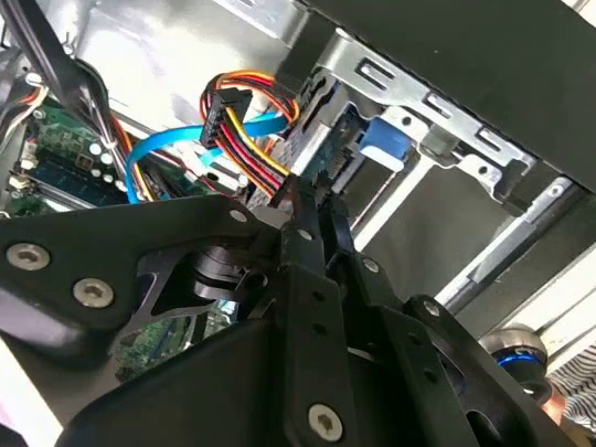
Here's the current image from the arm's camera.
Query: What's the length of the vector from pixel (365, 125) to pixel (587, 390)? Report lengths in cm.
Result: approx. 79.1 centimetres
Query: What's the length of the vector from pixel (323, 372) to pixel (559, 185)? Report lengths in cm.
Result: approx. 12.8 centimetres
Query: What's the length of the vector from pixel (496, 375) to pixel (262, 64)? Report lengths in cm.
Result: approx. 25.1 centimetres
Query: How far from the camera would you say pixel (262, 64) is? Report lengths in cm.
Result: approx. 29.6 centimetres
